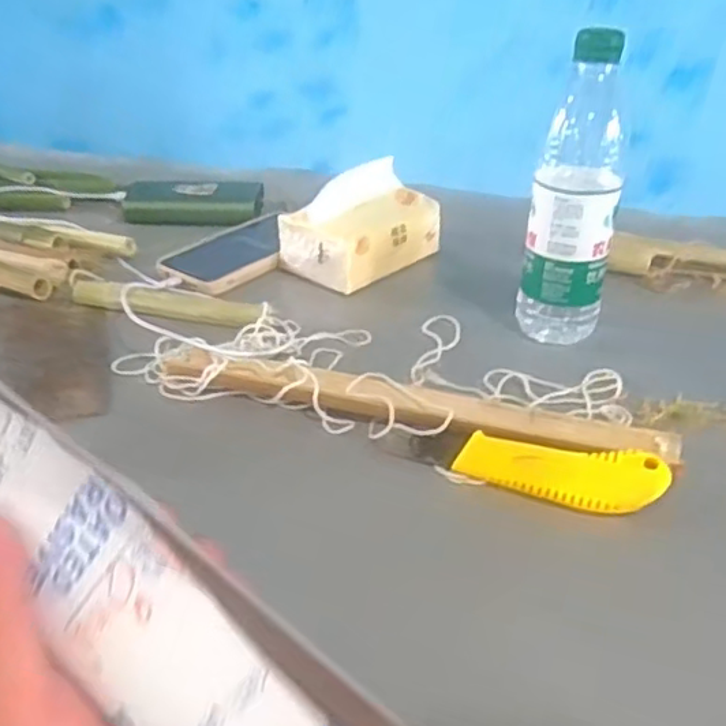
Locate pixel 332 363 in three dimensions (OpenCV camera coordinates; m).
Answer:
(-0.023, 0.001, 0.564)

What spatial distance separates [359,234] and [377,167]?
91 millimetres

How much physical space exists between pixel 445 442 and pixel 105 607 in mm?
274

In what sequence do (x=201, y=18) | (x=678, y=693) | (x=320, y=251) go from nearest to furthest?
(x=678, y=693) < (x=320, y=251) < (x=201, y=18)

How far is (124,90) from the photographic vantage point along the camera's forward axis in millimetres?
1365

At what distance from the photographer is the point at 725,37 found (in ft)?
3.67

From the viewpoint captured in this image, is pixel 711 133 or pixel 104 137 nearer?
pixel 711 133

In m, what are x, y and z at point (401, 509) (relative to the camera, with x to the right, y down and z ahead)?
(0.023, 0.088, 0.456)

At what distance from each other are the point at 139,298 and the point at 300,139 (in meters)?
0.82

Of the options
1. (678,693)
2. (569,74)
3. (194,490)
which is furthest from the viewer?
(569,74)

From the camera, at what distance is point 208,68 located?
1.32 m

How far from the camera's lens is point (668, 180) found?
4.060 ft

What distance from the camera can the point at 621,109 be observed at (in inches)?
45.90

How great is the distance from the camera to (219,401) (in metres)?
0.52

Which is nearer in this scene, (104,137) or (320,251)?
(320,251)

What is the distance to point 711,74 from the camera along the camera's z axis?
1.15m

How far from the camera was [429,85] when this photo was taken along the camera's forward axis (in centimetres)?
126.5

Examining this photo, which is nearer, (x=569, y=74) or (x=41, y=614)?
(x=41, y=614)

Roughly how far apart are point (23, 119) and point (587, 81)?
102.3 centimetres

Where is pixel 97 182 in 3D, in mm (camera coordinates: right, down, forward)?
(-323, -220, 924)

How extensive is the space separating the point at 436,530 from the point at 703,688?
0.526 ft

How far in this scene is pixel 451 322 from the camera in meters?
0.62

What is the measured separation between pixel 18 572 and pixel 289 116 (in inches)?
47.80
